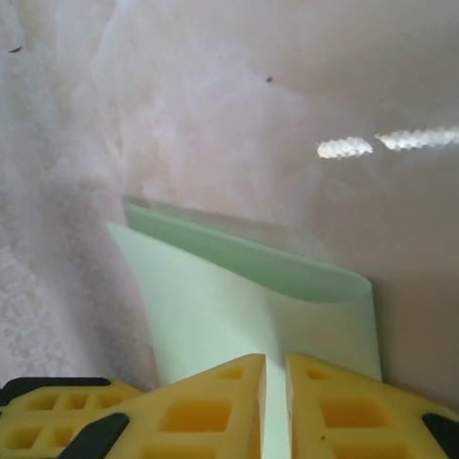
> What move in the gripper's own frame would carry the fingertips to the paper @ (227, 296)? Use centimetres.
1.2 cm to the left, 1.3 cm up and 1.2 cm forward in the gripper frame.
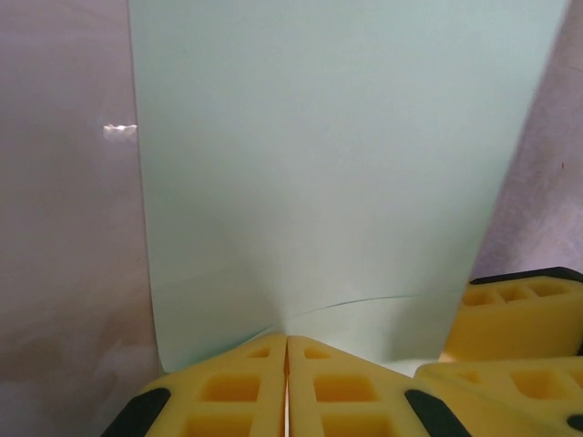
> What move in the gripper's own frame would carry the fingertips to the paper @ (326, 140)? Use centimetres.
0.9 cm to the right, 5.1 cm up and 1.8 cm forward in the gripper frame.
